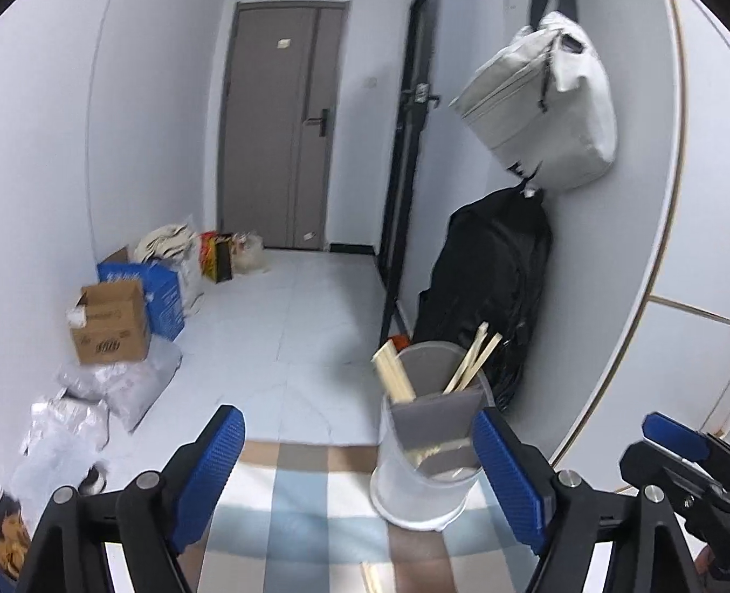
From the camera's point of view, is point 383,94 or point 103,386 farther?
point 383,94

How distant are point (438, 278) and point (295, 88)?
82.77 inches

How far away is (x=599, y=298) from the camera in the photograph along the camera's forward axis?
0.386m

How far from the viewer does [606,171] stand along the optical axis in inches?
14.10

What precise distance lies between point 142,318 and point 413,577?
1.065 metres

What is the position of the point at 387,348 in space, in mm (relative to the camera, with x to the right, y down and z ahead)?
(19, 44, 282)

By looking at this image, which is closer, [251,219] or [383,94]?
[383,94]

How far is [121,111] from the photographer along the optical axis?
933 mm

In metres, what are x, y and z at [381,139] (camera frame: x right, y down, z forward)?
(0.123, -1.136, 2.217)

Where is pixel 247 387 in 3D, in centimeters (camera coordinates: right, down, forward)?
(-40.1, 30.6, 105.6)

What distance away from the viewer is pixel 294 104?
2.055m

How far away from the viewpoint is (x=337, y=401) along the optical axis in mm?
1056

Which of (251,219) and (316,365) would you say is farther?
(251,219)

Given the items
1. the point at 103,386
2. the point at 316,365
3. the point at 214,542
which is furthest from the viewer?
the point at 316,365

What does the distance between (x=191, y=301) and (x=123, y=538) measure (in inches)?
62.14

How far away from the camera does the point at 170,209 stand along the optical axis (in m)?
1.620

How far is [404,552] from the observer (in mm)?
263

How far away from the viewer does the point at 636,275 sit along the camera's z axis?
0.316m

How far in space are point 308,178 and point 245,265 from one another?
83.2 centimetres

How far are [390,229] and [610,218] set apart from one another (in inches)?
73.76

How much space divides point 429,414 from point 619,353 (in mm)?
300

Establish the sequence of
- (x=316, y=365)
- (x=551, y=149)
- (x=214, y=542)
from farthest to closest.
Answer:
(x=316, y=365)
(x=551, y=149)
(x=214, y=542)

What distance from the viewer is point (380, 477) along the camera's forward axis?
29.8 centimetres
